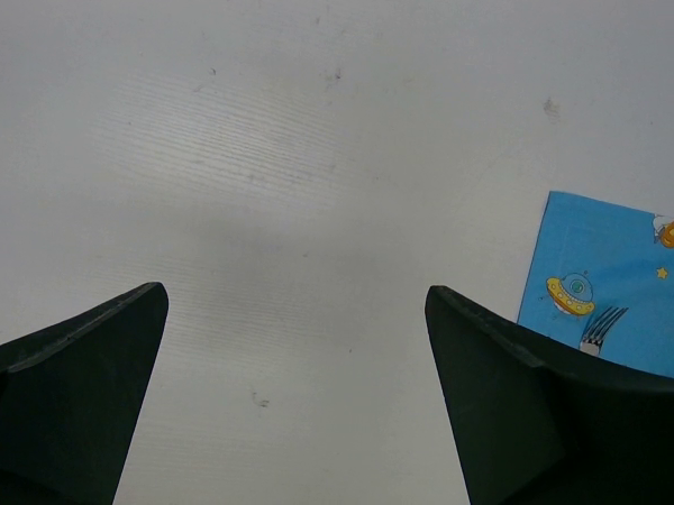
The approach depth from the fingertips to the fork at [600, 324] is about 5 in.
Right now, the cloth at [600, 294] is 15 in from the gripper tips.
For the fingers to line up with the fork at [600, 324], the hand should shift 11 in right.
